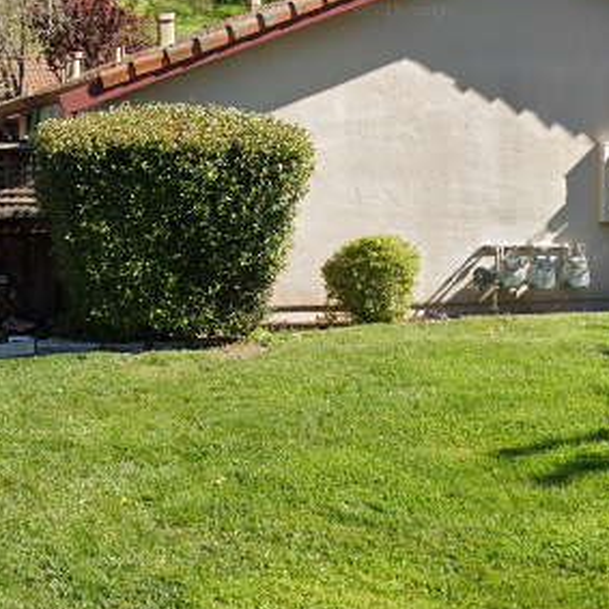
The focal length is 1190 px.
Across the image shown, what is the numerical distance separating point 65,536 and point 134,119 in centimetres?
438

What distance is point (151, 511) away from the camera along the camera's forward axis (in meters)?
6.09

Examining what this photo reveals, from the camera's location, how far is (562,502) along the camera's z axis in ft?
19.1

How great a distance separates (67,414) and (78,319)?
2.38 metres

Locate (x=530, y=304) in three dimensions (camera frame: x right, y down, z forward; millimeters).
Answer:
(2302, 2, 11953)

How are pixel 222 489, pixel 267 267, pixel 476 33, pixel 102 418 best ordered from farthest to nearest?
pixel 476 33
pixel 267 267
pixel 102 418
pixel 222 489

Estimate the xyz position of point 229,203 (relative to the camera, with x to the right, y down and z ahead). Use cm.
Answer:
(-57, -78, 920)

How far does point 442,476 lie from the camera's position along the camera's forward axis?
623cm

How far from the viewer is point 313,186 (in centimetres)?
1146

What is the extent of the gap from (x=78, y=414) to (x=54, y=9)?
9377 millimetres

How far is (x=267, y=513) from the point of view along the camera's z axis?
19.5 ft

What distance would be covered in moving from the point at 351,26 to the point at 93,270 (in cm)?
375

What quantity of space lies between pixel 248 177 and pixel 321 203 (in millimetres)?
2347

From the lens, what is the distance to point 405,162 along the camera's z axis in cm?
1163

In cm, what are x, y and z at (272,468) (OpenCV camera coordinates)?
(-17, 88, 647)

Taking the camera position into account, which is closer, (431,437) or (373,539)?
(373,539)

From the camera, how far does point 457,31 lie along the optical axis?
11670 millimetres

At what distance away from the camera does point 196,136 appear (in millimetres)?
9126

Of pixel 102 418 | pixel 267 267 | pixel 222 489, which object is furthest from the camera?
pixel 267 267

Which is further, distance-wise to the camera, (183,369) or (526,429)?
(183,369)

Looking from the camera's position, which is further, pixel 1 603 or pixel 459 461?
pixel 459 461

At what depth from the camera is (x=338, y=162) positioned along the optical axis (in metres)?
11.5

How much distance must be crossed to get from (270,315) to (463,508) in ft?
18.1
